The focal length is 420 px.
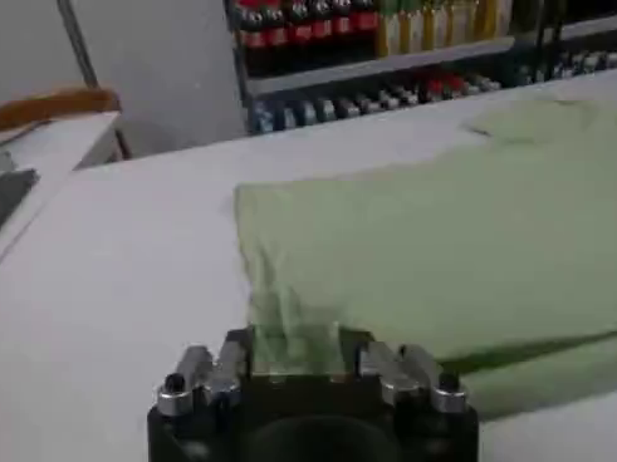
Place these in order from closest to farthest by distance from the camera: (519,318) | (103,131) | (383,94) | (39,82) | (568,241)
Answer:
(519,318)
(568,241)
(103,131)
(383,94)
(39,82)

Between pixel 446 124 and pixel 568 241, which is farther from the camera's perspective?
pixel 446 124

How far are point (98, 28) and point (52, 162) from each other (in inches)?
49.32

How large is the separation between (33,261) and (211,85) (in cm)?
157.8

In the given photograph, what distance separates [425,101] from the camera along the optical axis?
58.87 inches

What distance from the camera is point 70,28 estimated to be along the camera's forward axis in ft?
5.34

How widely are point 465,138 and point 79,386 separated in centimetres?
52.3

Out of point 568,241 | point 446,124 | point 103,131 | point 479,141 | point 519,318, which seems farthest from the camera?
point 103,131

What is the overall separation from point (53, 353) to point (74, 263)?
0.13 meters

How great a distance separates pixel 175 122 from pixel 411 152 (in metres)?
1.60

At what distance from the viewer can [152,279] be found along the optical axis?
0.38 meters

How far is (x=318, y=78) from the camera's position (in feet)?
4.41

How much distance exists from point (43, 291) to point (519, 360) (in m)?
0.40

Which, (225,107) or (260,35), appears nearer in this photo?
(260,35)

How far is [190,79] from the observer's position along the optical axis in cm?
181.3

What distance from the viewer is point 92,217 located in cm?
49.8

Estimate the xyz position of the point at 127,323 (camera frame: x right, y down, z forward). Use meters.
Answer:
(-0.148, 0.076, 0.327)

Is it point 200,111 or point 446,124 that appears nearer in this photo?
point 446,124

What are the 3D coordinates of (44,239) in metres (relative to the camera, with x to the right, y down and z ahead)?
(-0.314, 0.010, 0.467)

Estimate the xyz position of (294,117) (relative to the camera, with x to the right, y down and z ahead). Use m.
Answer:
(-0.053, -0.406, 1.491)

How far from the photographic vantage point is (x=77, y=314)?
1.124ft

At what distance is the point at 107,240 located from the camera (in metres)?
0.45

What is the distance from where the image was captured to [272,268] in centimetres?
36.6
